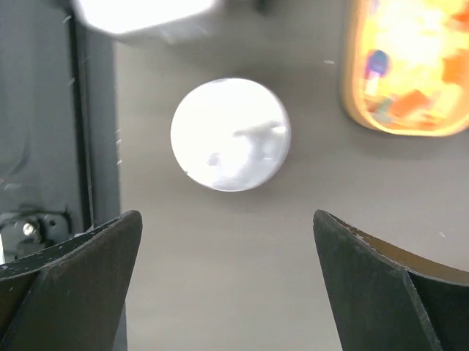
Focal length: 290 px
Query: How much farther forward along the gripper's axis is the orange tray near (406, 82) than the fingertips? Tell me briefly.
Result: Close to 13.9 centimeters.
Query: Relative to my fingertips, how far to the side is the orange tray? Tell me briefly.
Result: 15.2 centimeters right, roughly.
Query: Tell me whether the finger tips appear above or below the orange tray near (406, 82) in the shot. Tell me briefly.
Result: The finger tips appear below the orange tray near (406, 82) in the shot.
